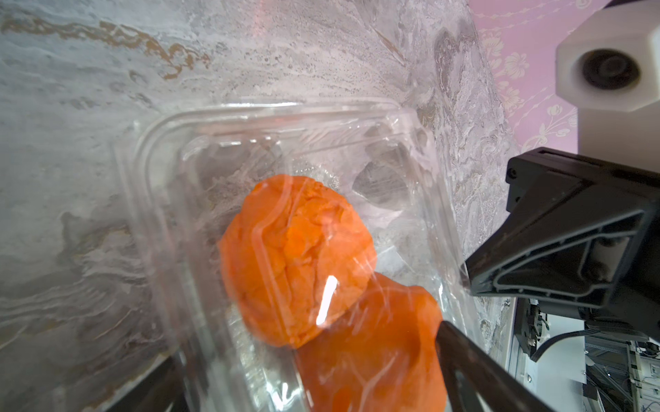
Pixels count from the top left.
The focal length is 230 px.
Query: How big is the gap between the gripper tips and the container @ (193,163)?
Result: Around 10.0 centimeters to the container.
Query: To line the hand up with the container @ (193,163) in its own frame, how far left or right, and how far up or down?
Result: Go 6.8 centimeters to the left and 5.1 centimeters up.
